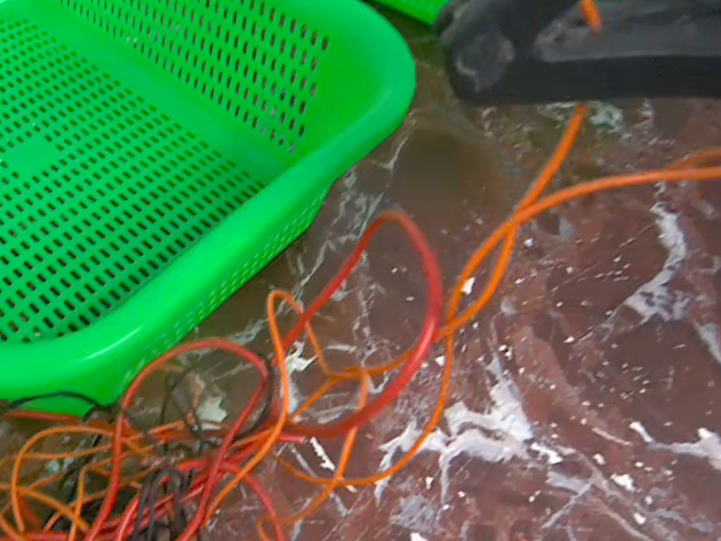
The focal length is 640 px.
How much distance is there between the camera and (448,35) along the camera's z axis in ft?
0.398

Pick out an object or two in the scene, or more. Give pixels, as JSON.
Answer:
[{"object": "cables", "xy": [91, 497]}]

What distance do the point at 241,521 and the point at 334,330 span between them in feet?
0.339

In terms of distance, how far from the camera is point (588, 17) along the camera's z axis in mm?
129

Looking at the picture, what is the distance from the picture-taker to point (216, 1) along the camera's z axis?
0.366 m

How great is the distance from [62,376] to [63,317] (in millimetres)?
126

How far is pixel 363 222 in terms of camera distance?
0.381m

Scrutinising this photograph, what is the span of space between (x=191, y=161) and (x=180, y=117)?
4.1 centimetres

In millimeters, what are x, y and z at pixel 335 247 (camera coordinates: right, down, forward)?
(-17, -12, 366)

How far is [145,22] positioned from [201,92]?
0.197 ft

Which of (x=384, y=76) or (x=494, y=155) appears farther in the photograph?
(x=494, y=155)

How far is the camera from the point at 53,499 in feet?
0.782

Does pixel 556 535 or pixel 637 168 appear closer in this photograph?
pixel 556 535

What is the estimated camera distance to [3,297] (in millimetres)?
294

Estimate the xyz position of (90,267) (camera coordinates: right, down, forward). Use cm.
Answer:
(-14.1, -0.2, 31.6)

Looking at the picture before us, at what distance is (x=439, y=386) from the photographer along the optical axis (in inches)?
12.79

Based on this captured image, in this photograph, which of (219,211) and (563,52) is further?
(219,211)

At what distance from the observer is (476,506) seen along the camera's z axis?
29.2 centimetres
